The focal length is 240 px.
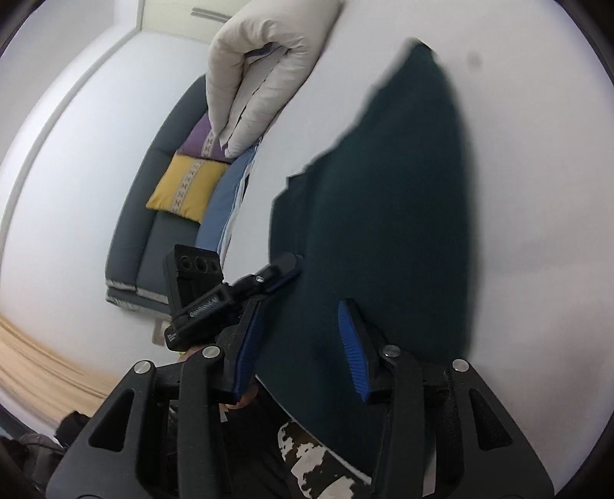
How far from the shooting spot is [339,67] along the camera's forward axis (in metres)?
0.38

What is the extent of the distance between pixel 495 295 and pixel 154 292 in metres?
1.55

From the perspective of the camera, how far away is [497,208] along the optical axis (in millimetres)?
91

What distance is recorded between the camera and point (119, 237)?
3.761ft

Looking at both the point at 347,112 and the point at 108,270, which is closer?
the point at 347,112

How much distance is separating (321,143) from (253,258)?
271mm

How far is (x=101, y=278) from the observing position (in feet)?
3.67

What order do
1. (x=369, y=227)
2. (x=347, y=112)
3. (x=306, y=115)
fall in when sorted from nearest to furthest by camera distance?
(x=369, y=227)
(x=347, y=112)
(x=306, y=115)

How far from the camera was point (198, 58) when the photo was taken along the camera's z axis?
1.66m

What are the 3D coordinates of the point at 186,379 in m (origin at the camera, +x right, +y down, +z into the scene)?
(-0.038, 0.042, 0.062)

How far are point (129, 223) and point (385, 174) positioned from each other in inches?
61.15

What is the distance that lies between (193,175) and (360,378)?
4.812ft

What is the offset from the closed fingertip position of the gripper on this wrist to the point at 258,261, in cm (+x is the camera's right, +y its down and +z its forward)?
(-8.6, -1.4, 31.4)

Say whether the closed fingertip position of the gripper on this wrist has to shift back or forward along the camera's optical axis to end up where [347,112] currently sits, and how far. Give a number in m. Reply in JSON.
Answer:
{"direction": "forward", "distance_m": 0.156}

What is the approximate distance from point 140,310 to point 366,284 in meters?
1.53

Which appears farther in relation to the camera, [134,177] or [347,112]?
[134,177]

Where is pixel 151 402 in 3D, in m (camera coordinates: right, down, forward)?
(-0.048, 0.048, 0.051)

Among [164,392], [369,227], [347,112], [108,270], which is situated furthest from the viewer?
[108,270]

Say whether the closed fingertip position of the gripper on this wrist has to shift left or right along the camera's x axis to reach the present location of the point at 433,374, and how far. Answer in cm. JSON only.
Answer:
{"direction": "right", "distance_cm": 4.7}

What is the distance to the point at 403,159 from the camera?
14.9 cm

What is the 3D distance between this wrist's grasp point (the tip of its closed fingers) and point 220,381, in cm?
6.9

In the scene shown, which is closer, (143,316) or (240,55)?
(240,55)

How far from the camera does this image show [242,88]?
2.623ft

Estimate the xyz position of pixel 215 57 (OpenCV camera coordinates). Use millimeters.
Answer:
(-308, -674, 588)

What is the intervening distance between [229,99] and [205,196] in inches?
23.42

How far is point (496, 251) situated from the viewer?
8.8 centimetres

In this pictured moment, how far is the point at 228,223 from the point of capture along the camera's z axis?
1.02 m
